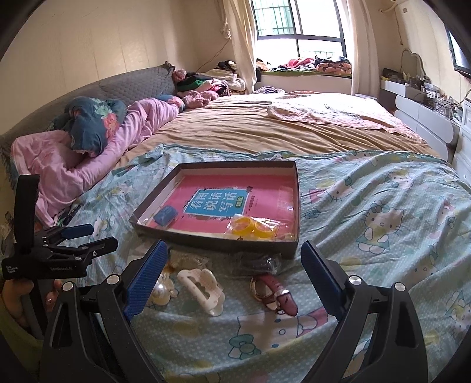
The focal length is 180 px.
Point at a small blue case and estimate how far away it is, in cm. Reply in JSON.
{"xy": [166, 214], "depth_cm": 32.1}
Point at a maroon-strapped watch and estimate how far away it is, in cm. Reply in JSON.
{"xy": [275, 293], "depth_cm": 15.0}
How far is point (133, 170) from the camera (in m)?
0.590
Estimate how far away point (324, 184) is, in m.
0.347
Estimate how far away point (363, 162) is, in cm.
38.2
